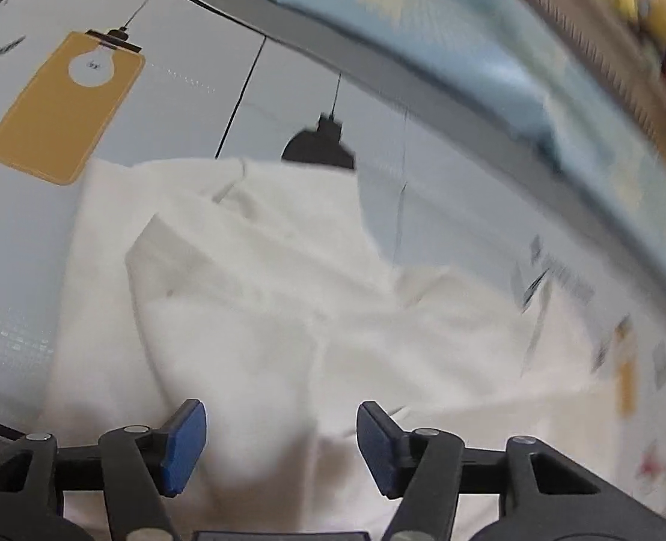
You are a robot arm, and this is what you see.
What is the distance between the camera and the white garment at <271, 296> in metres?
Answer: 0.237 m.
The surface at <24, 195> further away than the surface at <561, 390>? Return a boolean.
Answer: False
The white garment at <271, 296> is how far from the surface at <72, 259> in metres?
Answer: 0.106 m.
Checking: how far is the surface at <20, 126> from my camera right now in metres?
Answer: 0.198 m.
In terms of depth, which comes first from the camera: the surface at <499, 414> or the surface at <72, 259>?
Answer: The surface at <72, 259>.
How much farther from the camera is the surface at <124, 143> than the surface at <71, 320> in metres?
Answer: 0.052 m.
